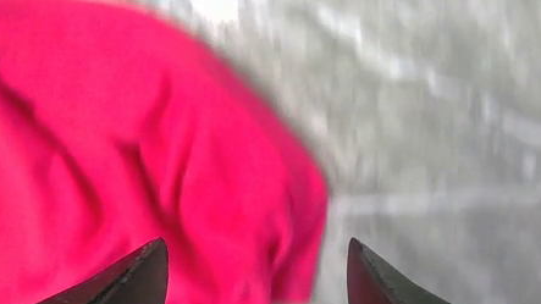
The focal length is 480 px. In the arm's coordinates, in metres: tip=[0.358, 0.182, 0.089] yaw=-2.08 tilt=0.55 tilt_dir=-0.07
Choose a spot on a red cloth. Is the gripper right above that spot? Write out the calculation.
Red cloth: pixel (55, 133)
Going straight down, the gripper lands at: (297, 185)
Offset right in the image: about -0.123 m
Offset up in the image: about 0.013 m
Image right, in the arm's axes = (cos(yaw), sin(yaw)) = (cos(-2.08), sin(-2.08)) = (-0.487, -0.873)
Image up, in the arm's axes = (-sin(yaw), cos(yaw)) = (0.873, -0.487)
Move = offset right * image right + offset up * image up = -0.123 * (-0.487, -0.873) + 0.013 * (0.873, -0.487) = (0.071, 0.101) m
Target = tip + move = (0.358, 0.182) + (0.071, 0.101) = (0.429, 0.283) m
Distance to move = sqrt(0.071^2 + 0.101^2) = 0.123 m
Lined up (within 0.02 m)? 0.123 >= 0.02, so no
